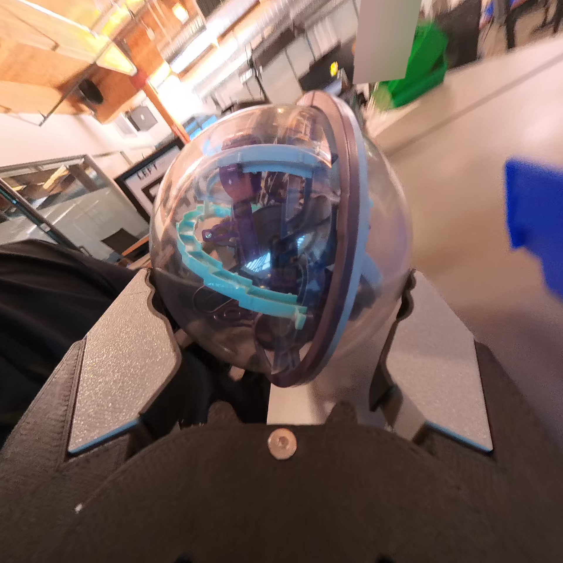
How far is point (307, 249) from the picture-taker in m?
0.091

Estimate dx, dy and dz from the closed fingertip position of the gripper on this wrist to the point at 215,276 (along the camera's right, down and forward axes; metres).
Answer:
(-0.027, 0.012, -0.056)

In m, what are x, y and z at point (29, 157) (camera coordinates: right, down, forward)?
(-3.592, -1.774, 3.367)

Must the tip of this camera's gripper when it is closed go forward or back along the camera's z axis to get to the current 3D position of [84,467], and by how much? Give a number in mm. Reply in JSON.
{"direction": "back", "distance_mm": 103}

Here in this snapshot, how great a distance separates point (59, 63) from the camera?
11.874ft

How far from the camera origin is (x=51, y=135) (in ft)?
12.358

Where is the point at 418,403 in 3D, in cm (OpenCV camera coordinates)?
(3.6, 3.2, 6.1)

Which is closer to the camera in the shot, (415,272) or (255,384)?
(415,272)

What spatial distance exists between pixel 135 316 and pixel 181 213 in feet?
0.158

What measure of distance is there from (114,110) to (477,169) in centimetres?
638.6

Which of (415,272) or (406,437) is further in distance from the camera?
(415,272)

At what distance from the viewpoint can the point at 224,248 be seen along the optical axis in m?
0.099

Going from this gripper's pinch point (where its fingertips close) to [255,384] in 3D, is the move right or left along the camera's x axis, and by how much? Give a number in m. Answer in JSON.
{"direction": "left", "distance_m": 0.027}

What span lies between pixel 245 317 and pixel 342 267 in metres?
0.047

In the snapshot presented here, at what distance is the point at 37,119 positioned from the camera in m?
3.640

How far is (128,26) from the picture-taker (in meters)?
3.134

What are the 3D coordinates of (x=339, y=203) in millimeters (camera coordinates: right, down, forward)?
(21, -28, 84)

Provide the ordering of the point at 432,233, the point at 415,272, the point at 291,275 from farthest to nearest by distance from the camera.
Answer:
1. the point at 432,233
2. the point at 415,272
3. the point at 291,275

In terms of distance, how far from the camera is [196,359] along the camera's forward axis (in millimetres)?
304

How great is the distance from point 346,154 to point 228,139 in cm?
5.3

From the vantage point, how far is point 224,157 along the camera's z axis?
0.328ft

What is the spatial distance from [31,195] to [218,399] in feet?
15.637

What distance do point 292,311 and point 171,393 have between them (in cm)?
4.8

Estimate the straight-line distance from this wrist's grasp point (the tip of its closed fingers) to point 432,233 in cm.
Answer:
24.6

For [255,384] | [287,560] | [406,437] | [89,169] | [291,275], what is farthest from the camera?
[89,169]

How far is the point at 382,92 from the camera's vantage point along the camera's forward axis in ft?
3.333

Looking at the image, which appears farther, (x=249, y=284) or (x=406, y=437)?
(x=249, y=284)
